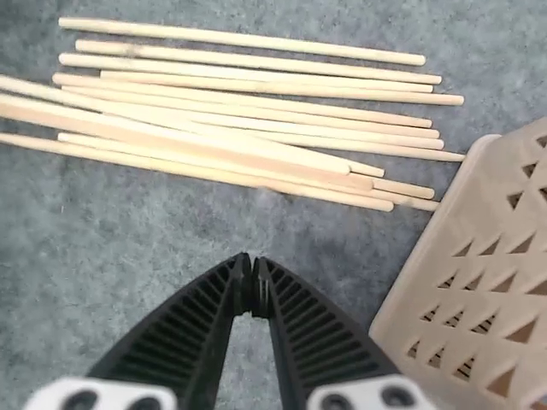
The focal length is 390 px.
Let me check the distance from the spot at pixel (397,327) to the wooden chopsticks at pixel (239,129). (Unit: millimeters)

Straight line: 122 millimeters.

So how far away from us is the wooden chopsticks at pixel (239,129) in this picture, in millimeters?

Looks like 200 millimeters.

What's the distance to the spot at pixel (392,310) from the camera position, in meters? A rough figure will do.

It's 0.19 meters away.

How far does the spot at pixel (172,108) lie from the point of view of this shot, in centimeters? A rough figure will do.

That's 20 centimeters.

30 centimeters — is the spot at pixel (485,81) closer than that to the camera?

Yes.

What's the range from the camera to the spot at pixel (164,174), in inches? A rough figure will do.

8 inches.

